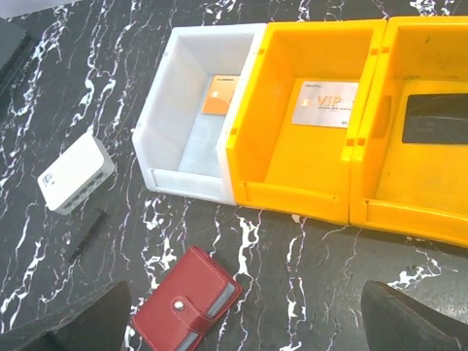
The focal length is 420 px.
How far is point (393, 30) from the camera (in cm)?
36.2
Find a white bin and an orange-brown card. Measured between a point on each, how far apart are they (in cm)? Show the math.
White bin: pixel (179, 135), depth ≈ 50.8 cm
Orange-brown card: pixel (222, 87), depth ≈ 52.0 cm
Difference in the image plane ≈ 8.2 cm
Depth difference = 52.0 - 50.8 = 1.2 cm
Distance = sqrt(difference in the image plane^2 + depth difference^2) = sqrt(8.2^2 + 1.2^2) = 8.3 cm
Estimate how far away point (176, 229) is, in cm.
49.5
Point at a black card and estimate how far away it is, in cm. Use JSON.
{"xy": [453, 118], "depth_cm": 39.8}
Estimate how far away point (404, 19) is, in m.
0.362
